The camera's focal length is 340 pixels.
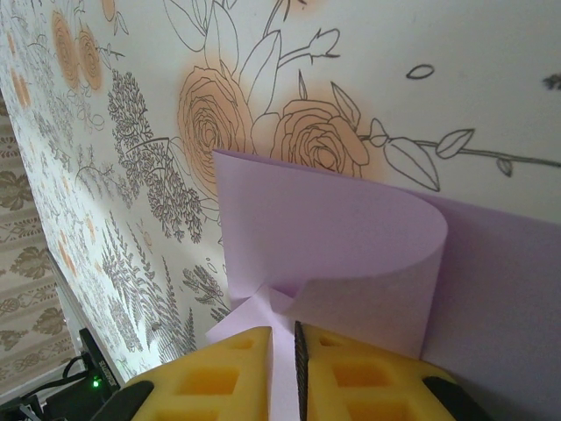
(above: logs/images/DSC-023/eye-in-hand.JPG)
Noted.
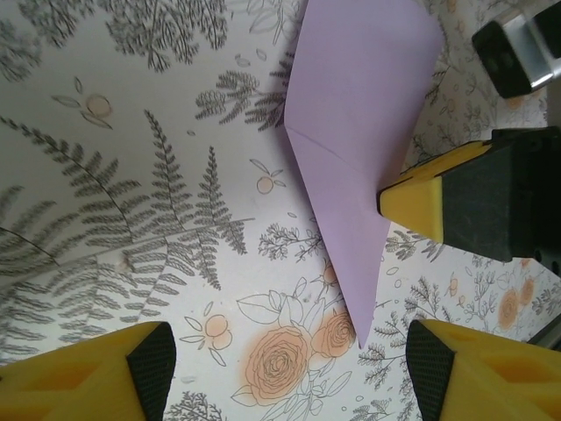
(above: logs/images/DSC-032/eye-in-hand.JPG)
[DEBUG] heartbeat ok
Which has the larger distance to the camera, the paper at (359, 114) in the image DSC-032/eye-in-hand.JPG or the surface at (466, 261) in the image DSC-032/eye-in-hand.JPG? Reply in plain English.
The surface at (466, 261) in the image DSC-032/eye-in-hand.JPG is further.

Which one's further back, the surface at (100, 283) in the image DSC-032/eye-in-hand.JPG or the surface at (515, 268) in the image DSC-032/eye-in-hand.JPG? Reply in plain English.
The farther one is the surface at (515, 268) in the image DSC-032/eye-in-hand.JPG.

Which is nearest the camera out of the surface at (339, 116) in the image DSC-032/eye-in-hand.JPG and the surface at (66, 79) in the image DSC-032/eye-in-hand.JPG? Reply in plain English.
The surface at (66, 79) in the image DSC-032/eye-in-hand.JPG is closer.

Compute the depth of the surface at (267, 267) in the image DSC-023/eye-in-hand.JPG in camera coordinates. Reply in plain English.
I'd estimate 98 mm.

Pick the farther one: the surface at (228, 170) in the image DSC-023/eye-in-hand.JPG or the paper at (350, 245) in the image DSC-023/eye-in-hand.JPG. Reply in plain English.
the surface at (228, 170) in the image DSC-023/eye-in-hand.JPG

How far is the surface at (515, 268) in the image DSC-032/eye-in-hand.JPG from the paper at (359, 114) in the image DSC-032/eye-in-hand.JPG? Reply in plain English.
Straight line: 249 mm.

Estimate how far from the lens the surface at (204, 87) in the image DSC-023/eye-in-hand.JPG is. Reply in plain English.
Estimated at 98 mm.

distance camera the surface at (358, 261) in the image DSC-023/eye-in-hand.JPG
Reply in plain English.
The camera is 74 mm from the surface at (358, 261) in the image DSC-023/eye-in-hand.JPG.

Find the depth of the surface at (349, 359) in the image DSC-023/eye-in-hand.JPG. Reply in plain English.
70 mm.

